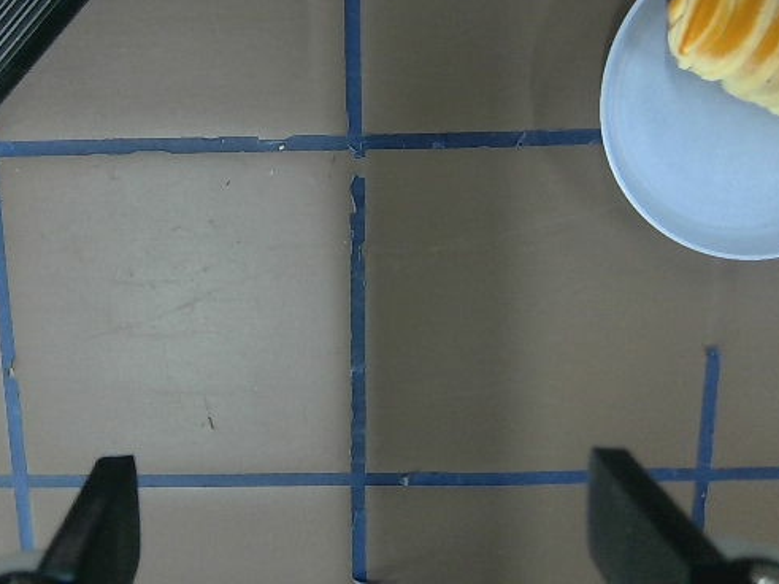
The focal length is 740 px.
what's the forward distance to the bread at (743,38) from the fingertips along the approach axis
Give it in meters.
0.268m
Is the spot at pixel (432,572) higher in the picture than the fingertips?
no
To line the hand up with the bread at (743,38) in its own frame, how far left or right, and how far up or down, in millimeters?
right: 234mm and up: 122mm
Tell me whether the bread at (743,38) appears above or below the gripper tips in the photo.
above
